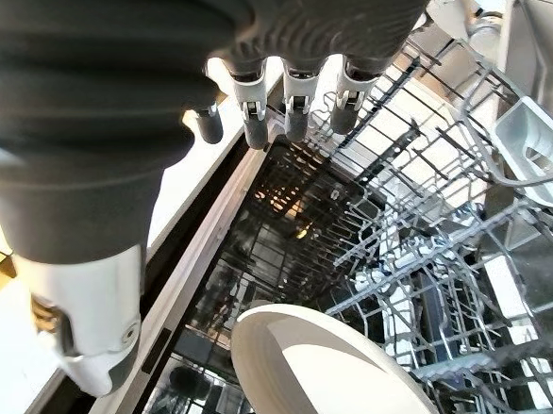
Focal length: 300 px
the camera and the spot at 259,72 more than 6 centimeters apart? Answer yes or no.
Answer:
Yes
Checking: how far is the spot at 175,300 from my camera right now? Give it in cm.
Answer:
Approximately 27.4 centimeters
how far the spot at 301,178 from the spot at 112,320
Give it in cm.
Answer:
Approximately 56.9 centimeters
